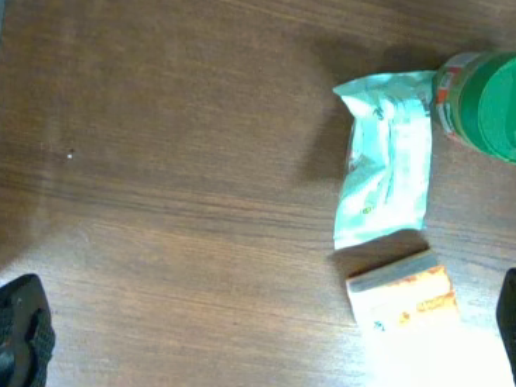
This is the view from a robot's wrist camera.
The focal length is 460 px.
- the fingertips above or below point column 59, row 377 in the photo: Above.
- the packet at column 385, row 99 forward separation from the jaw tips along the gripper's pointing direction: 207 millimeters.
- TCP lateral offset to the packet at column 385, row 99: Right: 71 millimeters.
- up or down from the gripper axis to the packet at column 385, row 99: Down.
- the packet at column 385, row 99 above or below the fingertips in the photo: Above.
